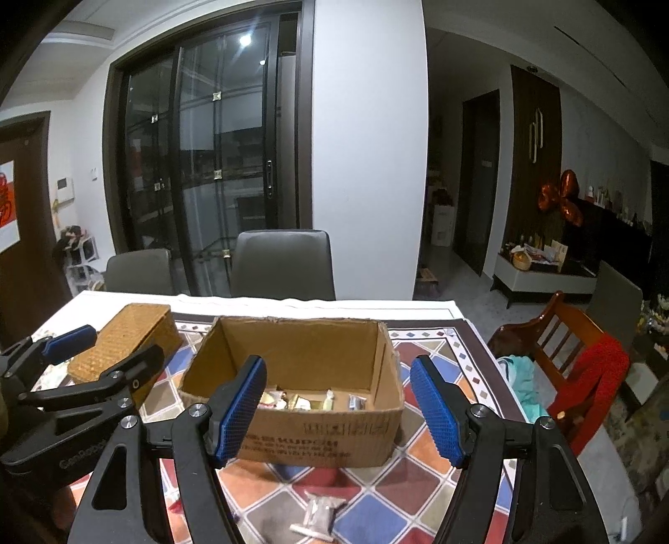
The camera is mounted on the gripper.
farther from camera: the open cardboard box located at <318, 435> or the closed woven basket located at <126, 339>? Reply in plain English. Of the open cardboard box located at <318, 435> and the closed woven basket located at <126, 339>, the one with the larger depth is the closed woven basket.
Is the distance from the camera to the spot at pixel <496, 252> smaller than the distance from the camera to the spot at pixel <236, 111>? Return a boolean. false
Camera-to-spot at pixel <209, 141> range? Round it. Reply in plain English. Seen from the camera, the spot at pixel <209, 141> lies at a depth of 1.2 m.
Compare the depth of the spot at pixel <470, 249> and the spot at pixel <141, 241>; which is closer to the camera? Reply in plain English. Of the spot at pixel <470, 249> and the spot at pixel <141, 241>, nearest the camera position is the spot at pixel <141, 241>.
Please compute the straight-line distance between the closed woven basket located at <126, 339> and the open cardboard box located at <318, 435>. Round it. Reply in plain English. As the crow flies, the closed woven basket located at <126, 339> to the open cardboard box located at <318, 435> is 0.4 m.
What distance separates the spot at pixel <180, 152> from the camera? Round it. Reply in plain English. The spot at pixel <180, 152> appears at a camera distance of 1.2 m.
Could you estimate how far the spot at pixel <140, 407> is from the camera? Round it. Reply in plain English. The distance from the camera to the spot at pixel <140, 407> is 0.3 m.
